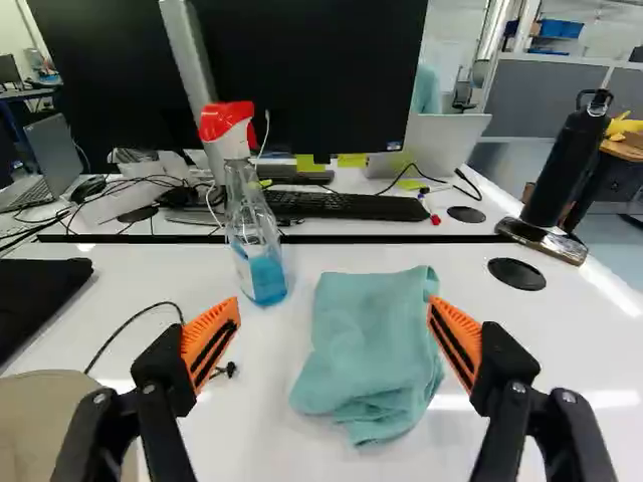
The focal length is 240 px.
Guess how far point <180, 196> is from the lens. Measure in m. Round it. 0.59
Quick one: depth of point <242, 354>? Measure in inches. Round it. 12
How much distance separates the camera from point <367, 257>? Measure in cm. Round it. 47
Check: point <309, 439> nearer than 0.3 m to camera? yes
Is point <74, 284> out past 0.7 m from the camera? no
